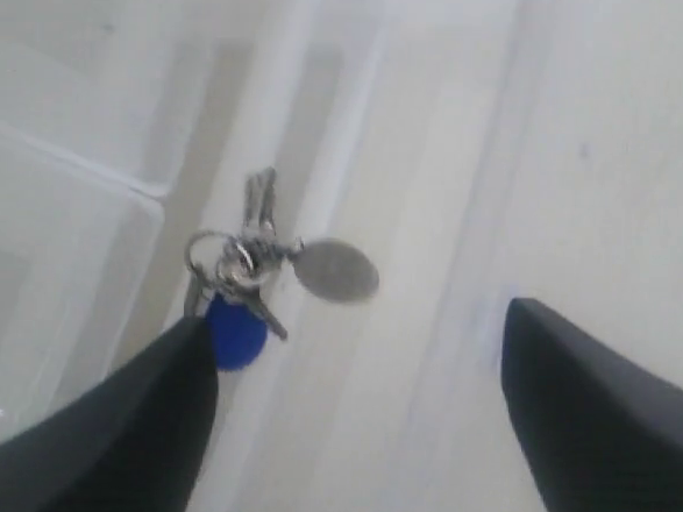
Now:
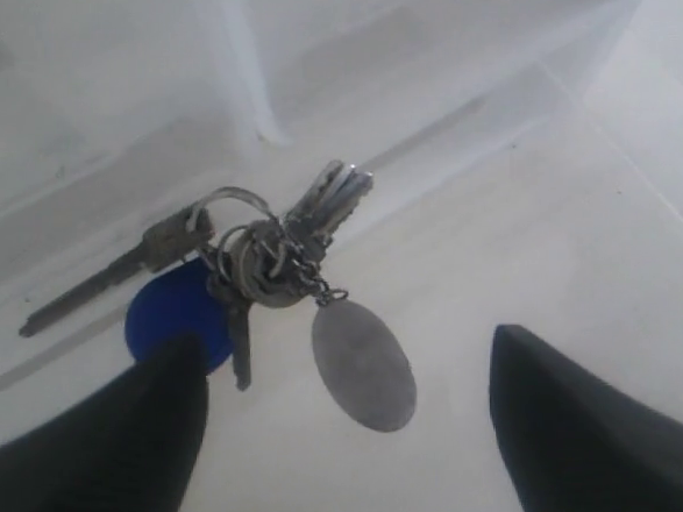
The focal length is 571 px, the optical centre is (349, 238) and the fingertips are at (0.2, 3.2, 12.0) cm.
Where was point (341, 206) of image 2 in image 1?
[267, 200]
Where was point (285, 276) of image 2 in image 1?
[261, 259]
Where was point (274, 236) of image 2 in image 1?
[238, 243]
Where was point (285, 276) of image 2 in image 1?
[261, 259]
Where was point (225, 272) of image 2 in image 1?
[229, 287]
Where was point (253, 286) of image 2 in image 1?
[247, 280]
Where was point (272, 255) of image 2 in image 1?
[245, 253]
